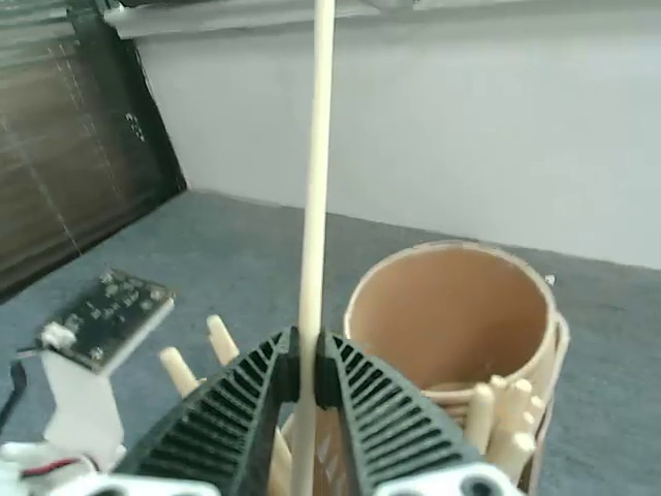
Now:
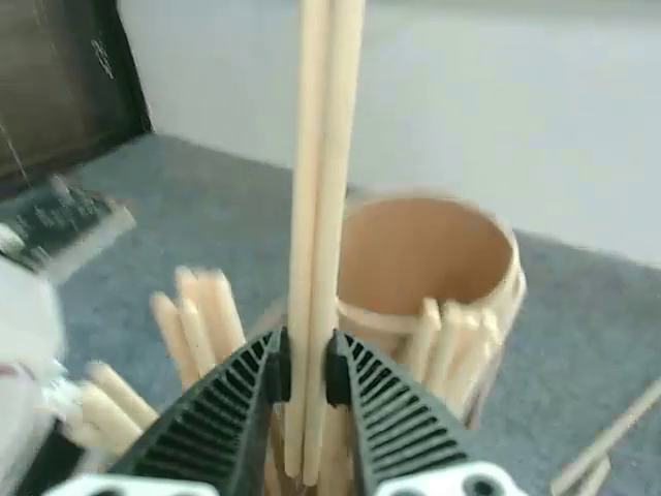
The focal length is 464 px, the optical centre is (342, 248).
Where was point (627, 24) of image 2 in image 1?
[638, 42]
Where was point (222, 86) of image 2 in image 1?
[248, 141]
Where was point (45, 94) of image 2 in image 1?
[87, 168]
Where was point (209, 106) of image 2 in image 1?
[237, 162]
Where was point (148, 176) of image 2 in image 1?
[187, 234]
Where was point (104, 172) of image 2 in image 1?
[146, 234]
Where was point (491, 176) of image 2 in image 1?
[519, 201]
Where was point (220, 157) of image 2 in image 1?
[252, 208]
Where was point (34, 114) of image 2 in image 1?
[78, 188]
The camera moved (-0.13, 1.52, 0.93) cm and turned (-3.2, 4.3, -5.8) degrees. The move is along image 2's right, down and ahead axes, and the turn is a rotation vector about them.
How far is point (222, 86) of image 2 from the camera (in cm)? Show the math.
Match in image 1: (248, 141)
Lens distortion: small
With the camera's turn undone = (248, 141) rotated by (3.2, -4.3, 5.8) degrees = (223, 100)
Shift in y = 100 - 86 = 14 px
Pixels from centre = 100 - 248 = -148 px
Depth = (focal length * move down - pixels from centre * move ahead) / shift = (464 * 1.52 - (-148) * 0.93) / 14 = (705.28 - (-137.64)) / 14 = 842.92 / 14 = 60.2 cm
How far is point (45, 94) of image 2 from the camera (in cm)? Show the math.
Match in image 1: (87, 168)
Lens distortion: small
With the camera's turn undone = (87, 168) rotated by (3.2, -4.3, 5.8) degrees = (47, 108)
Shift in y = 108 - 94 = 14 px
Pixels from centre = 108 - 248 = -140 px
Depth = (focal length * move down - pixels from centre * move ahead) / shift = (464 * 1.52 - (-140) * 0.93) / 14 = (705.28 - (-130.2)) / 14 = 835.48 / 14 = 59.7 cm
